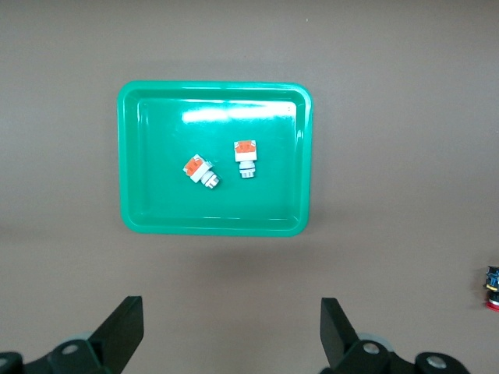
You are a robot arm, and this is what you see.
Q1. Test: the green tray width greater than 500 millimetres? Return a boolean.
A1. False

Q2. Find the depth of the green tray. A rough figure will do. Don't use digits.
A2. Five hundred sixty-two millimetres

